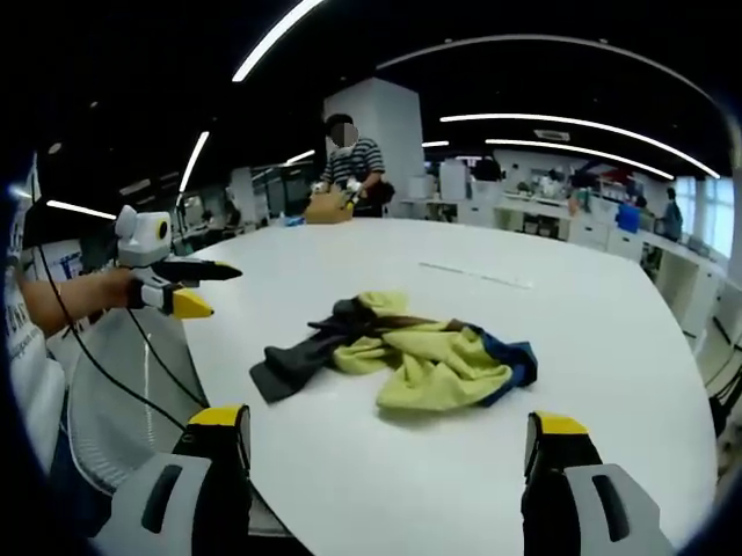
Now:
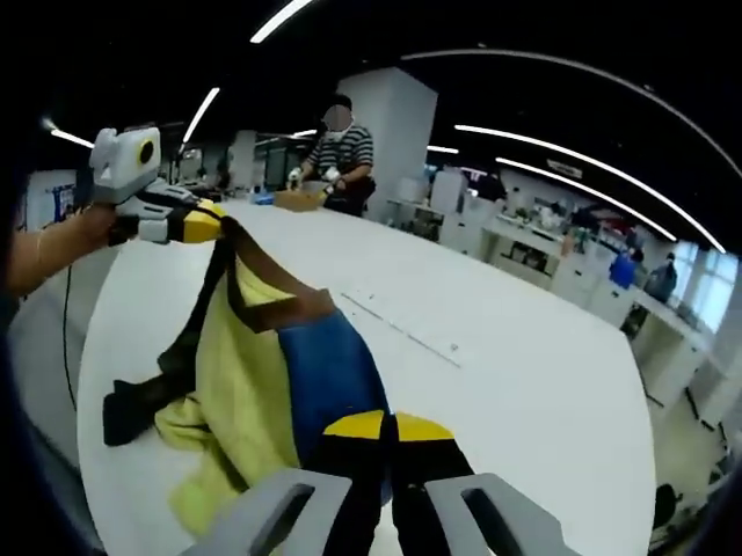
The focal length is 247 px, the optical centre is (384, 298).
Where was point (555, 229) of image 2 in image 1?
[558, 196]
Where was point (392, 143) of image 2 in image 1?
[391, 148]
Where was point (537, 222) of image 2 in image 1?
[539, 193]
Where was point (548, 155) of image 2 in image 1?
[535, 126]
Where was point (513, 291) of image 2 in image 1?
[540, 245]
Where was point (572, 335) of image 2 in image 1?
[594, 265]
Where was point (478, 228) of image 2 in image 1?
[490, 209]
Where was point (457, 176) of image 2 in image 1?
[459, 165]
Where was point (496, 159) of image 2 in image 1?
[486, 141]
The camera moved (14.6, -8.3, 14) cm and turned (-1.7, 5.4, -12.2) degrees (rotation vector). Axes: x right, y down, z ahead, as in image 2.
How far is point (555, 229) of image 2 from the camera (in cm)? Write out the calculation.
Same point in image 1: (558, 196)
Lens distortion: too large to triangulate
Depth ≈ 435.3 cm
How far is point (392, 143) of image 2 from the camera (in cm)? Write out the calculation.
Same point in image 1: (391, 148)
Lens distortion: too large to triangulate
Depth ≈ 248.9 cm
